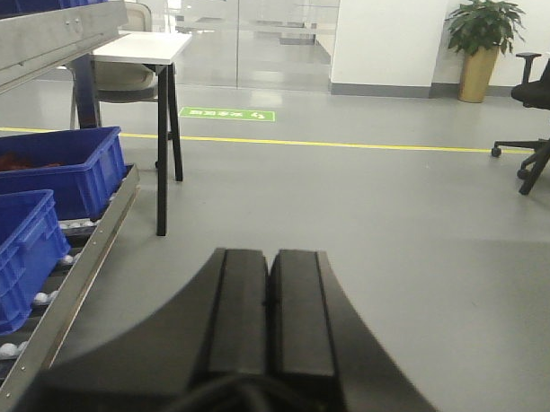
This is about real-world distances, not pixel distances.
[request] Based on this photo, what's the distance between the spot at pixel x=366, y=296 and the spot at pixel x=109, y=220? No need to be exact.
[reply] 92 cm
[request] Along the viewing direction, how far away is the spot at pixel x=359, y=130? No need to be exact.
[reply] 341 cm
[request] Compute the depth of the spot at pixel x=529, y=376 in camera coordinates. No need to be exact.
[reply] 136 cm
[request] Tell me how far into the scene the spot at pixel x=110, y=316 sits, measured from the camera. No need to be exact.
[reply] 145 cm
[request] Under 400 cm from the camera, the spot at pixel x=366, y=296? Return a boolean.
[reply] true
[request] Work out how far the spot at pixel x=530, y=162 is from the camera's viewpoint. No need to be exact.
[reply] 274 cm
